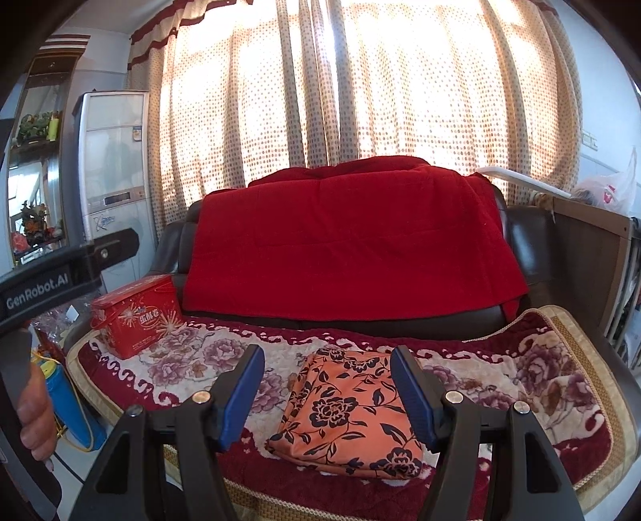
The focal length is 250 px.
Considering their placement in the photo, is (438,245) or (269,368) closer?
(269,368)

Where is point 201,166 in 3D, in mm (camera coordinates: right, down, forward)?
(-667, -630, 1108)

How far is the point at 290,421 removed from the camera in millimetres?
358

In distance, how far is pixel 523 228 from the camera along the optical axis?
70.1cm

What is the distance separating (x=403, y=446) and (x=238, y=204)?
3.234ft

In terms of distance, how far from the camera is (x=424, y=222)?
2.363 feet

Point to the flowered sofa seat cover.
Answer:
[561,385]

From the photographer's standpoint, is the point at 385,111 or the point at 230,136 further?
the point at 230,136

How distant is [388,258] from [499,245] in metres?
0.371

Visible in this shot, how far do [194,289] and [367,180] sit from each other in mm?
784

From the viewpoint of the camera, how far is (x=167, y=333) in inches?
29.07

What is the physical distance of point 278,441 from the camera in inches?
12.04

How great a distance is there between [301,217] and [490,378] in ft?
2.528

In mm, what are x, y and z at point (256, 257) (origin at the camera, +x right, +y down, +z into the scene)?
(-246, -91, 869)

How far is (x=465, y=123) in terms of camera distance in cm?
77.0

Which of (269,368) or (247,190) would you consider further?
(247,190)

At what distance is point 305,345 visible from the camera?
2.113 ft

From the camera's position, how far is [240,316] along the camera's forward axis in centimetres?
83.4

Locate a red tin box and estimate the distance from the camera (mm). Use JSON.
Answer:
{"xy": [136, 317], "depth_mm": 629}

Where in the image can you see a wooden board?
(589,249)

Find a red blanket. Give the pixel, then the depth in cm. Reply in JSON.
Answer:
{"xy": [349, 245], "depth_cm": 78.2}
